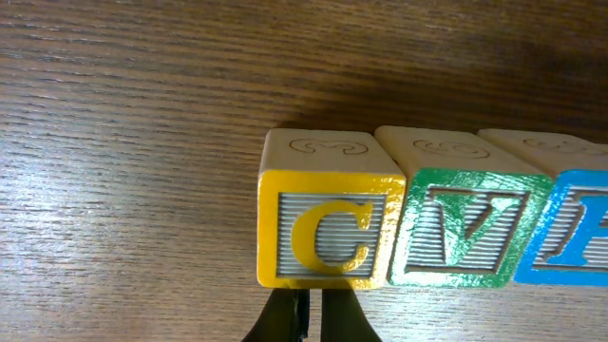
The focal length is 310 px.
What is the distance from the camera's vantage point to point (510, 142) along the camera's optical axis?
7.7 cm

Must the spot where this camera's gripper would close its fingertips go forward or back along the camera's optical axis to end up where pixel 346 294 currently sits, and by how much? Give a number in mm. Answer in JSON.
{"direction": "back", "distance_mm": 25}

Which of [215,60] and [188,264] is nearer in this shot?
[215,60]

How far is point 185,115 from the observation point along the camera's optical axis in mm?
84

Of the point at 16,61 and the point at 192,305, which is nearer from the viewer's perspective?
the point at 16,61

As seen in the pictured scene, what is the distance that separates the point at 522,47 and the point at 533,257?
5.4cm

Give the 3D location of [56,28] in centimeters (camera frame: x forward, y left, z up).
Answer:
(7.5, 6.1, 3.5)

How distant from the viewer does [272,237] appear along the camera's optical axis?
6.5 cm

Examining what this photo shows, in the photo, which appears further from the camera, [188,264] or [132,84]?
[188,264]

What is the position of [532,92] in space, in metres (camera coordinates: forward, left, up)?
(0.086, -0.065, 0.022)

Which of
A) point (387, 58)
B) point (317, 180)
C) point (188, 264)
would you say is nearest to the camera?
point (317, 180)

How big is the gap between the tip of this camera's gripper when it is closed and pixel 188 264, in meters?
0.039

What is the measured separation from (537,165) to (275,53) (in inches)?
2.62

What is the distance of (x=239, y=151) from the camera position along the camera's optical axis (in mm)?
89

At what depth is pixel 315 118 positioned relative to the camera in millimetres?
86

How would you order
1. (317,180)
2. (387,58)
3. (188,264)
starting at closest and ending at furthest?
(317,180), (387,58), (188,264)

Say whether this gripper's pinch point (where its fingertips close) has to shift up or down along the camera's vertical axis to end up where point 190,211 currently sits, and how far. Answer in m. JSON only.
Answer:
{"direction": "up", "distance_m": 0.021}

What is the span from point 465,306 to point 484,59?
3.57 inches

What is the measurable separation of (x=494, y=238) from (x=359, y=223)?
3.1cm

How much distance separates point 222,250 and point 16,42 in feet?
0.254

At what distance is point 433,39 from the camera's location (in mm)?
80

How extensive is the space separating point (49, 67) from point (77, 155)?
0.078 ft

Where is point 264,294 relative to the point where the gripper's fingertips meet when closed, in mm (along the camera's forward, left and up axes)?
(15, 13, -10)

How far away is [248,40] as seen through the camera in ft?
0.255

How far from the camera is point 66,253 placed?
10.0cm

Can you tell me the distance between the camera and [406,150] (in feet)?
0.230

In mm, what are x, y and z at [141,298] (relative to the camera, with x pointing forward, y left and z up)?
(109, 58, -45)
